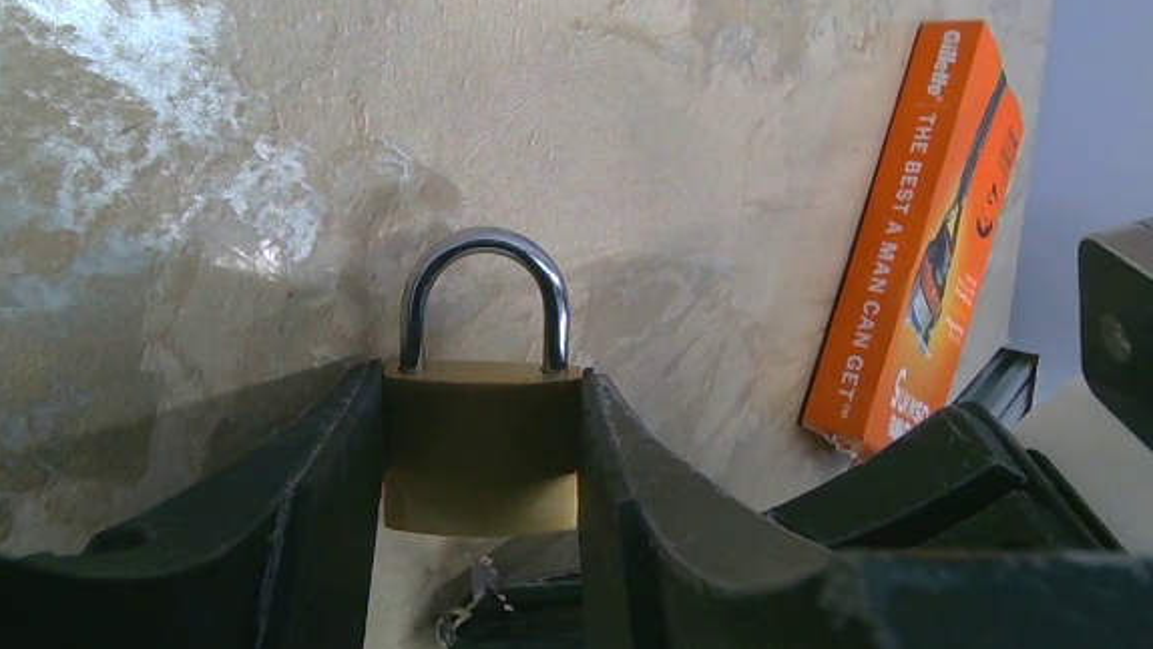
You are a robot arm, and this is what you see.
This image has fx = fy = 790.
The brass padlock @ column 481, row 433, length end to end, in centimetres?
Estimated 5.6 cm.

distance from camera to the brass padlock @ column 481, row 433, in centimetres?
Roughly 13.7 cm.

Ignore everything else; how wide is the brass padlock @ column 481, row 433, in centimetres?
It's about 3.4 cm across.

